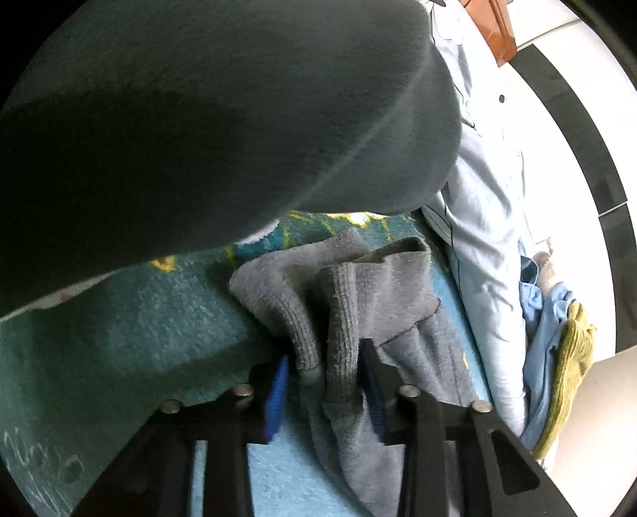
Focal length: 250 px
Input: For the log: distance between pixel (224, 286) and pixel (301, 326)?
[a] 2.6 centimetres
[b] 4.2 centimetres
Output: b
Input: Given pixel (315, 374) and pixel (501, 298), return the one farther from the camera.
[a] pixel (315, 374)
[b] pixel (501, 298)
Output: b
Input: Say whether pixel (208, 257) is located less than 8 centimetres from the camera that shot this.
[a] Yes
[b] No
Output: b
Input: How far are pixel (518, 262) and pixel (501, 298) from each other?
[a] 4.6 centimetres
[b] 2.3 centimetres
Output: a
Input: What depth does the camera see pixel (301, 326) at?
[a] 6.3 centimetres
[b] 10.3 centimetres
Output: b
